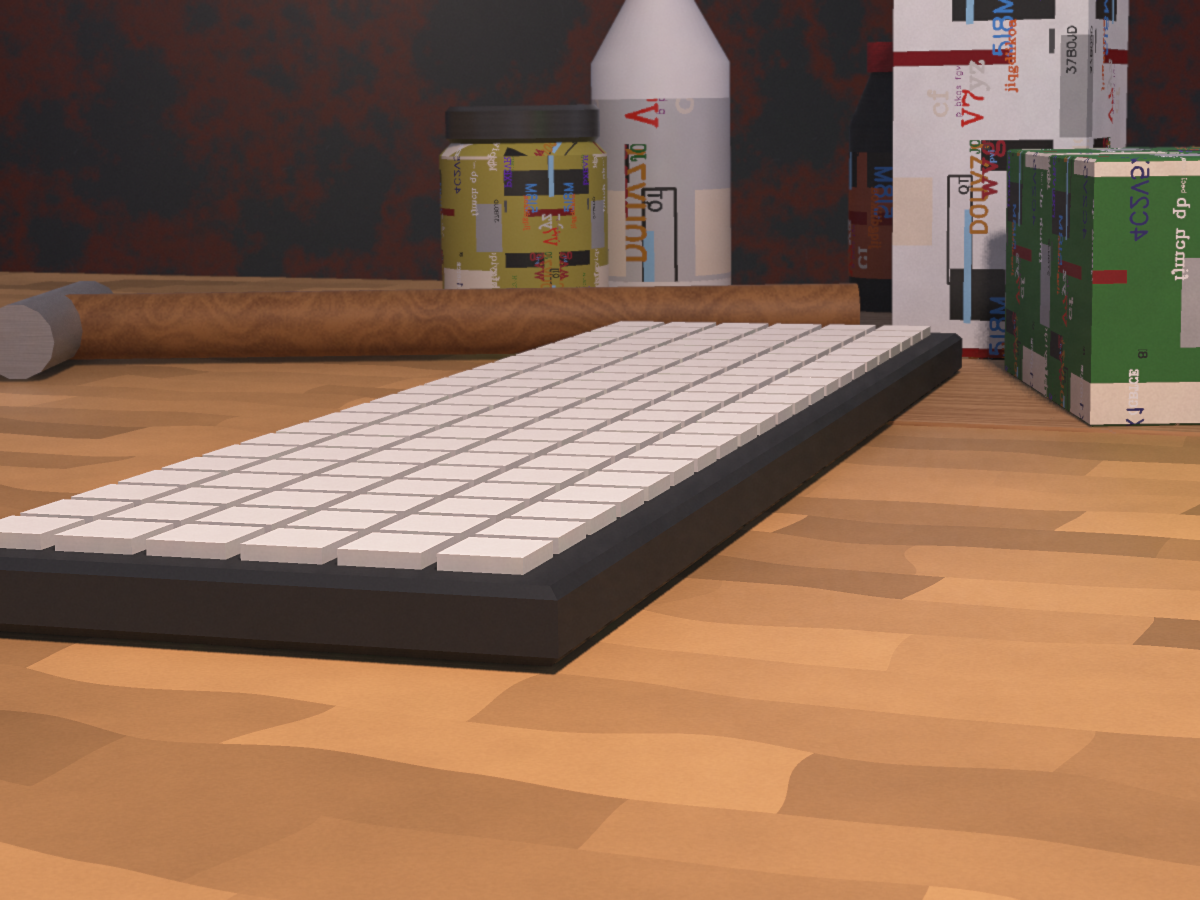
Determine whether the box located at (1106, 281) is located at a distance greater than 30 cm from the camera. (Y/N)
Y.

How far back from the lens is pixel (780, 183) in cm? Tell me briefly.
Roughly 334.9 cm.

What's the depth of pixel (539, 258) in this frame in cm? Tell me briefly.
92.7 cm or so.

